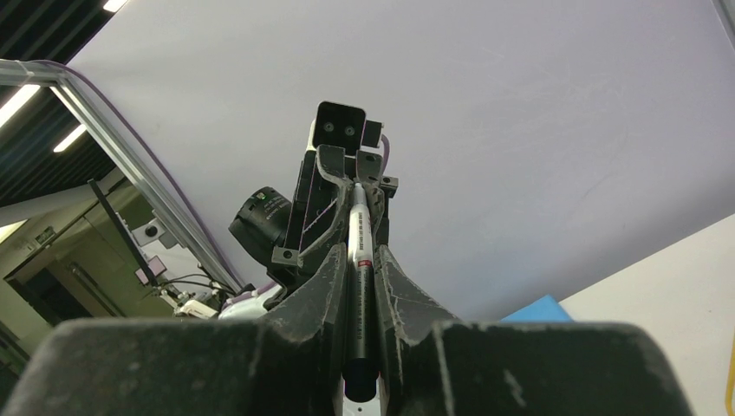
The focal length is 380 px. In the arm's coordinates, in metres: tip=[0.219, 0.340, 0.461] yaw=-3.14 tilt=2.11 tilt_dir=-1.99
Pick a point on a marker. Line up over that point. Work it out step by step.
Marker: at (360, 368)
Spot straight below the gripper: (361, 251)
Gap right in the image ≈ -0.007 m
Gap up in the image ≈ -0.058 m
Image right, in the arm's axes = (cos(yaw), sin(yaw)) = (cos(-3.14), sin(-3.14)) = (-1.000, -0.002)
Image up, in the arm's axes = (-sin(yaw), cos(yaw)) = (0.002, -1.000)
Move = gap right × image right + gap up × image up = -0.007 × (-1.000, -0.002) + (-0.058) × (0.002, -1.000) = (0.007, 0.058) m
New position = tip + move = (0.219, 0.340) + (0.007, 0.058) = (0.226, 0.398) m
Distance to move = √(0.007² + 0.058²) = 0.058 m
Lined up to begin with (within 0.02 m)? 0.058 ≥ 0.02, so no
